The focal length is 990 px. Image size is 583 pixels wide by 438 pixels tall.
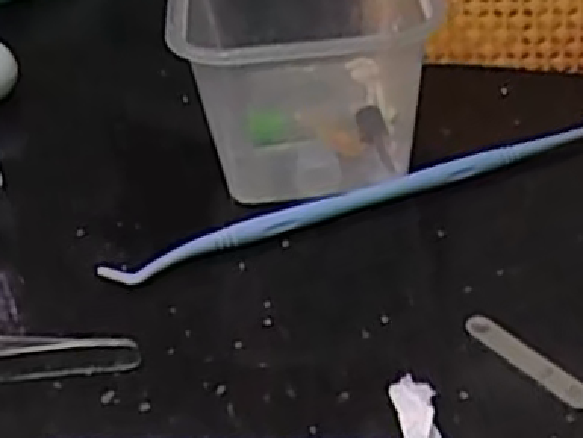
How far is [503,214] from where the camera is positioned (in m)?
0.297

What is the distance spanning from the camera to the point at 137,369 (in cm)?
25.7

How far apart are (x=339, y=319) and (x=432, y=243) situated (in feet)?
0.129

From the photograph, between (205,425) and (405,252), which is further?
(405,252)

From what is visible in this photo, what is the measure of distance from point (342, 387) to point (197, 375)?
3.8cm

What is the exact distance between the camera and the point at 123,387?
0.833ft

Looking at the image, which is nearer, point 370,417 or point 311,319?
point 370,417

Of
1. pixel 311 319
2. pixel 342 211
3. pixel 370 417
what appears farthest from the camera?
pixel 342 211

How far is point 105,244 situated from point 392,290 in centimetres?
8.8

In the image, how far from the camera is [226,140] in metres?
0.322

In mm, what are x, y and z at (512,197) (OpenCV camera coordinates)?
(68, -6, 300)

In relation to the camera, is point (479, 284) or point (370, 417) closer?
point (370, 417)

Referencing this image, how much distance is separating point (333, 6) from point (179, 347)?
160mm

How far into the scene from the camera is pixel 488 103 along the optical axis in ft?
1.132

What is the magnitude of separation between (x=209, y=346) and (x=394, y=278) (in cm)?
5.4

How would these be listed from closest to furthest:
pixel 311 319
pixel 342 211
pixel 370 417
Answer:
1. pixel 370 417
2. pixel 311 319
3. pixel 342 211

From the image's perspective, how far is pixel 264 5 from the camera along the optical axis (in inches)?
14.11

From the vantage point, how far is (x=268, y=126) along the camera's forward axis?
0.325 m

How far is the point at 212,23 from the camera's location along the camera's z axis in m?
0.349

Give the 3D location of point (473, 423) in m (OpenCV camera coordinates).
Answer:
(0.043, 0.048, 0.234)

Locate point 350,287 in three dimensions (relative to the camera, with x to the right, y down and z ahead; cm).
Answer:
(1.7, 1.9, 27.4)

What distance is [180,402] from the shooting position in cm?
24.7

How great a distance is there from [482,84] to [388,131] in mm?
49
